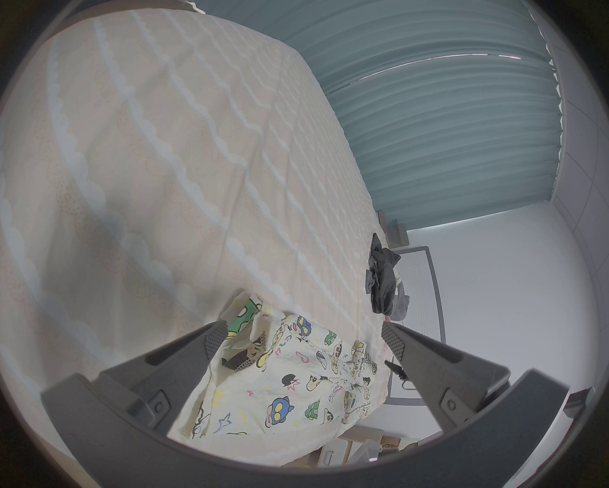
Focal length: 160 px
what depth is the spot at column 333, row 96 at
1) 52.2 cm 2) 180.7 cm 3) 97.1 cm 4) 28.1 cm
3
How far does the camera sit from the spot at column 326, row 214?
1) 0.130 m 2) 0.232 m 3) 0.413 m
3
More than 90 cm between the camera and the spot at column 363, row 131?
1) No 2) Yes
2
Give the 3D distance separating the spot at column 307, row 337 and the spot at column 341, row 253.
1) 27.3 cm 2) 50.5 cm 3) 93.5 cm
1
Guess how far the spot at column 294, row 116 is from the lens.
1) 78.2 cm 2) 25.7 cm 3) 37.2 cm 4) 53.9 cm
3
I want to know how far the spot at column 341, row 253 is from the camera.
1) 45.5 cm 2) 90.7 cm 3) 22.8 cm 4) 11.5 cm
1
